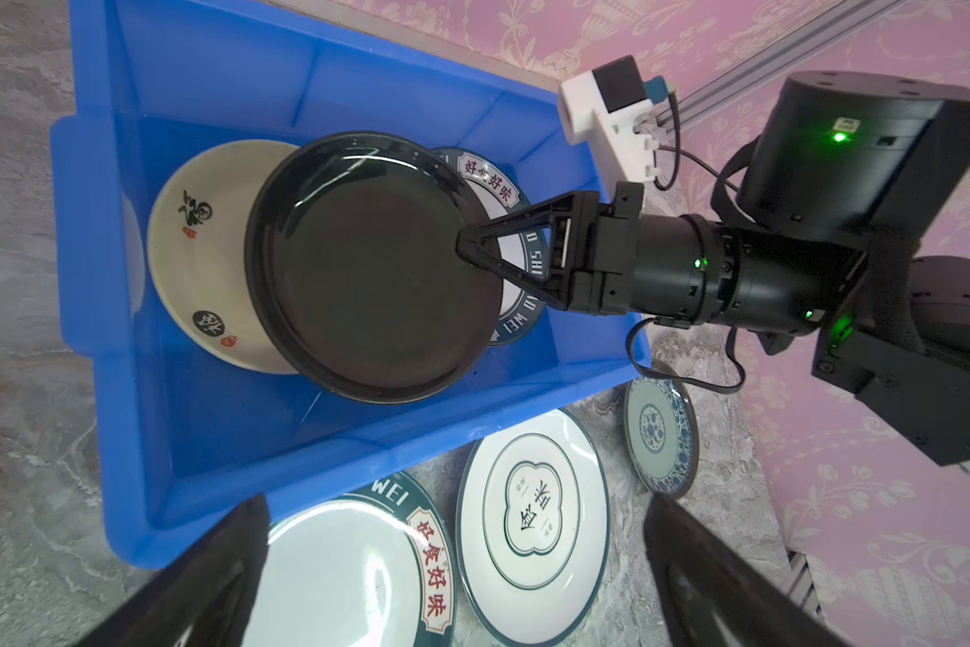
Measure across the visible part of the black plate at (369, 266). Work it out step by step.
True size ~ 15.2 cm
Edge pixels: (339, 134), (403, 403)
Apparent size = sqrt((403 - 339)**2 + (403 - 134)**2) = 277 px
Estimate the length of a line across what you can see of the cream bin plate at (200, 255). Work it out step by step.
True size ~ 12.9 cm
Edge pixels: (221, 145), (222, 359)
Apparent size = sqrt((222 - 221)**2 + (359 - 145)**2) = 214 px
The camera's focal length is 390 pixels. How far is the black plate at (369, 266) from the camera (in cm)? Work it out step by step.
Distance = focal length * true size / apparent size = 390 * 15.2 / 277 = 21.4 cm
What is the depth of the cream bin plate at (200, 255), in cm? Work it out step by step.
Distance = focal length * true size / apparent size = 390 * 12.9 / 214 = 23.5 cm
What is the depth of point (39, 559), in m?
0.19
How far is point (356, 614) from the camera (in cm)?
25.6
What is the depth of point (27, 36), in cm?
23.0
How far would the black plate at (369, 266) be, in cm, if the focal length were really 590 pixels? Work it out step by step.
Distance = focal length * true size / apparent size = 590 * 15.2 / 277 = 32.4 cm
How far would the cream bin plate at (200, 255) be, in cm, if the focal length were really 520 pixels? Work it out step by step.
Distance = focal length * true size / apparent size = 520 * 12.9 / 214 = 31.3 cm
